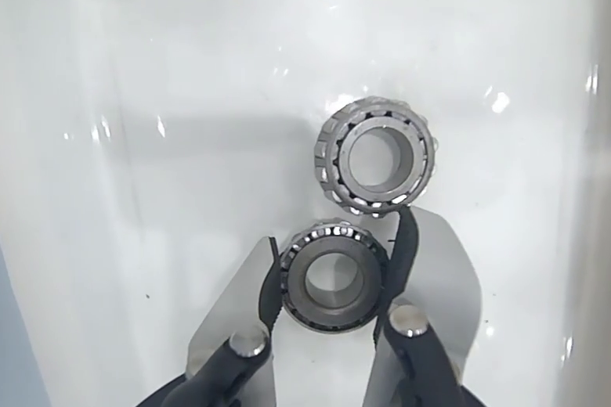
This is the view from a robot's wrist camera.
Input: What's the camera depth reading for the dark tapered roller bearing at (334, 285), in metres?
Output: 0.128 metres.
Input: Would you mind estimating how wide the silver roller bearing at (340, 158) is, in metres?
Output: 0.037 metres.
